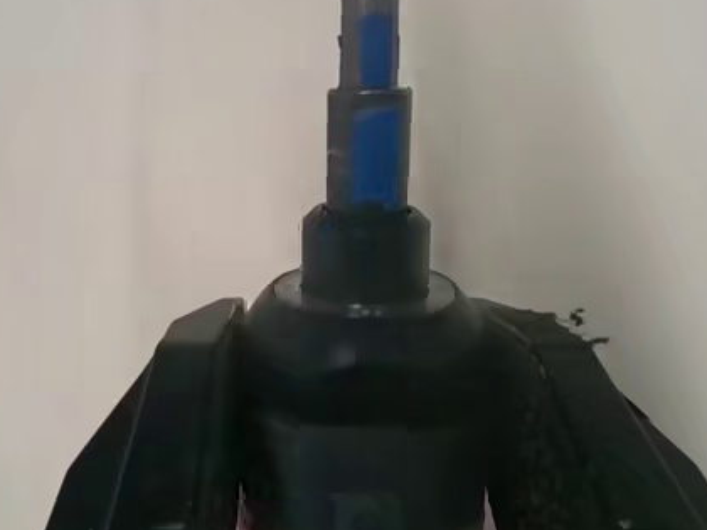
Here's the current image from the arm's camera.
Figure out whether point <253, 473> or point <628, 221> is nearer the camera.
A: point <628, 221>
B: point <253, 473>
B

Depth estimate for the electric screwdriver at <364, 411>, please.
A: 4.5cm
B: 7.3cm
C: 11.8cm
D: 19.2cm
B

Can you tell how far point <138, 424> is from the camera?
A: 10.4cm
B: 6.5cm
C: 4.1cm
B

Give an estimate of the distance between point <372, 63> and the electric screwdriver at <364, 411>.
A: 2.1cm
B: 13.6cm
C: 7.3cm
D: 3.9cm
D

